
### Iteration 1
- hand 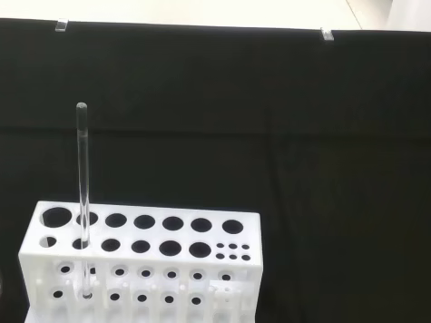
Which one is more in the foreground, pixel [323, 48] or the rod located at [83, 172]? The rod located at [83, 172]

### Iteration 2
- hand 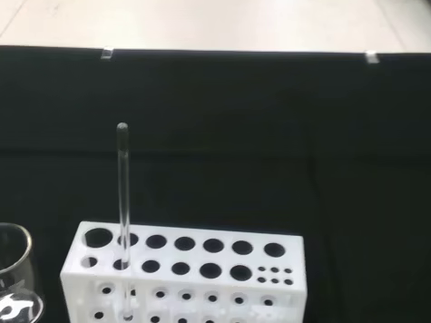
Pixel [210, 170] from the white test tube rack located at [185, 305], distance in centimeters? Approximately 28.1 cm
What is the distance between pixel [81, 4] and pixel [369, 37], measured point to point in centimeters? Approximately 126.3 cm
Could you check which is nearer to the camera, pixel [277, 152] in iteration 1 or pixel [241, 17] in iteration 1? Pixel [277, 152] in iteration 1

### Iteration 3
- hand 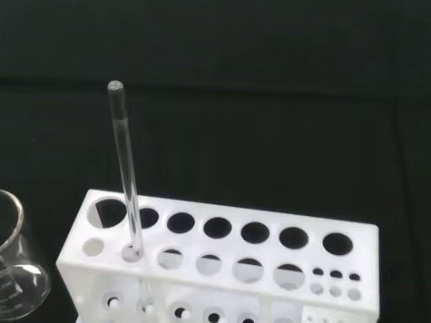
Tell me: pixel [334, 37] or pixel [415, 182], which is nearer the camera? Pixel [415, 182]

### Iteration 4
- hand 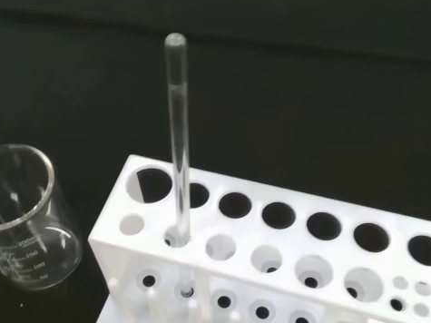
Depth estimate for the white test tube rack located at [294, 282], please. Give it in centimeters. Approximately 31.9 cm
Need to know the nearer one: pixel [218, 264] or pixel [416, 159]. Pixel [218, 264]
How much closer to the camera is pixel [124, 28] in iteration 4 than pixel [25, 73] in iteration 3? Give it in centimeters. 9.1 cm
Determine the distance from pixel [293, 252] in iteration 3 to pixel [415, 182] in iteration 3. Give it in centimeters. Approximately 20.9 cm

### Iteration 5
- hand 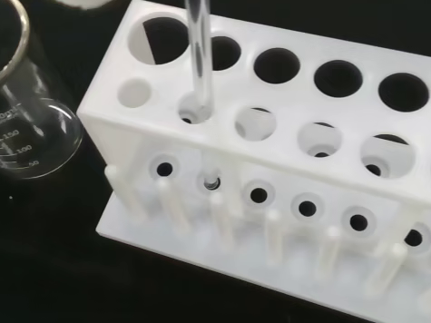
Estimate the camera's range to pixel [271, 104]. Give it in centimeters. Approximately 24.6 cm
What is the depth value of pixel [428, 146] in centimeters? Approximately 23.0 cm
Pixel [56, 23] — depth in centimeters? Approximately 39.4 cm
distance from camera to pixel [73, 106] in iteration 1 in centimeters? Approximately 83.3 cm
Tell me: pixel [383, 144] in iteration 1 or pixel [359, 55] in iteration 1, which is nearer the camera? Pixel [383, 144] in iteration 1
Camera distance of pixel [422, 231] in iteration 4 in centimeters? Approximately 33.8 cm
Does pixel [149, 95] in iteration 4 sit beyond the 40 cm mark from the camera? Yes
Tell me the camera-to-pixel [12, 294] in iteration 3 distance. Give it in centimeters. Approximately 44.0 cm
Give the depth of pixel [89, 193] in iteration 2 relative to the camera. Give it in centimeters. Approximately 73.2 cm
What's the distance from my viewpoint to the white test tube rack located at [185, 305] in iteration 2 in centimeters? Approximately 52.5 cm
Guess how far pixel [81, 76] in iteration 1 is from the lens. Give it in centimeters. Approximately 89.6 cm
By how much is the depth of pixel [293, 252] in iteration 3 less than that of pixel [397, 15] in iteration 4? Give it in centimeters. 19.6 cm
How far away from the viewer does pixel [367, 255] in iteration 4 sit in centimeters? Approximately 32.9 cm
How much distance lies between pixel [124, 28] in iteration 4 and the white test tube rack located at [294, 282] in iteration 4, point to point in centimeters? Approximately 38.0 cm
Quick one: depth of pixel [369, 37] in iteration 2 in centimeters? Approximately 228.2 cm
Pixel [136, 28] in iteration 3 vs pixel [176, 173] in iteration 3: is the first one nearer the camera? No
